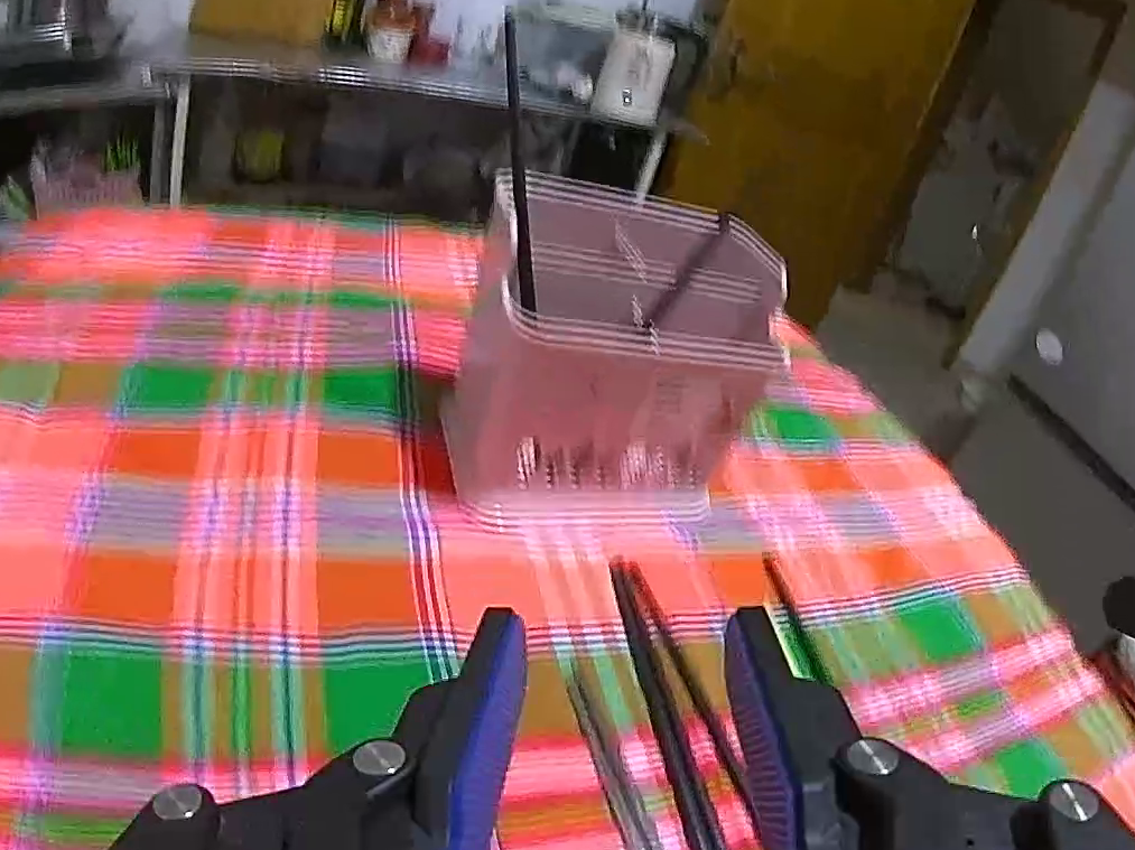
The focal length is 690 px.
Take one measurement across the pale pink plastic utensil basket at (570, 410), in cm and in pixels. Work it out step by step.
Actual span: about 17.8 cm
Opposite edges: (583, 516), (659, 200)
Span in the image = sqrt((659 - 583)^2 + (516 - 200)^2) = 325 px
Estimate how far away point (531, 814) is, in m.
0.225
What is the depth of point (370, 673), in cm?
24.8
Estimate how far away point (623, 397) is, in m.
0.321
